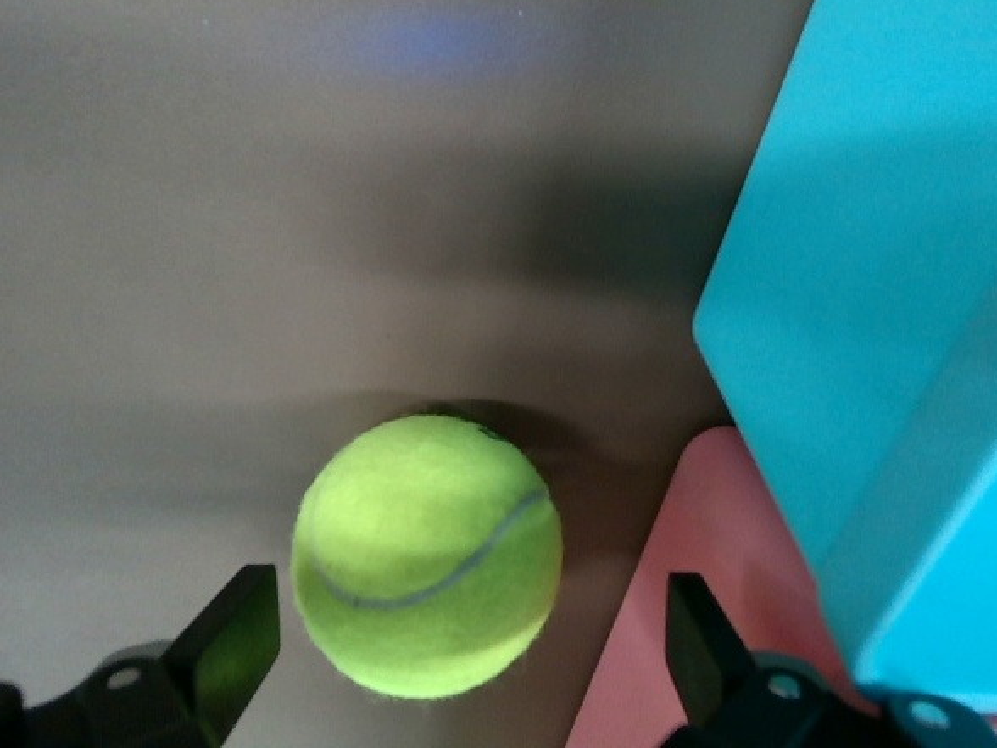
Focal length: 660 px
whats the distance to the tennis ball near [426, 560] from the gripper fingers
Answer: 3.2 centimetres
